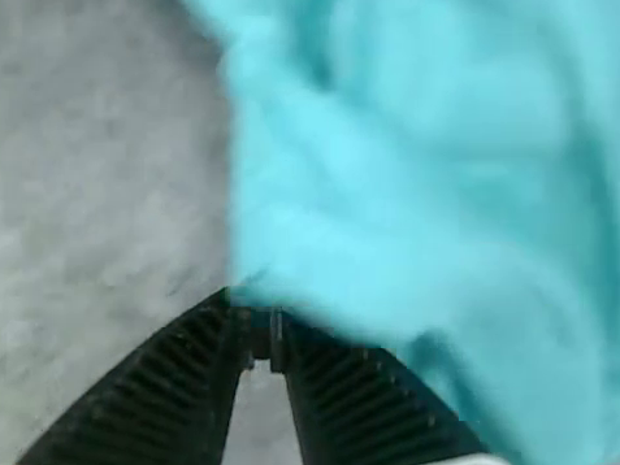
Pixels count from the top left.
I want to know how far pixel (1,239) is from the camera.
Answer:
About 0.141 m from the camera.
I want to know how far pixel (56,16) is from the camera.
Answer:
About 0.123 m from the camera.
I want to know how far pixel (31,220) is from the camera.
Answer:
About 0.140 m from the camera.
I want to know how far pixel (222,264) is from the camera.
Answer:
About 0.151 m from the camera.
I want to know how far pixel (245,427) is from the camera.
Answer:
About 0.173 m from the camera.
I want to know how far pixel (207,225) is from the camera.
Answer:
About 0.146 m from the camera.
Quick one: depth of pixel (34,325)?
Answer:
It's about 0.151 m away.
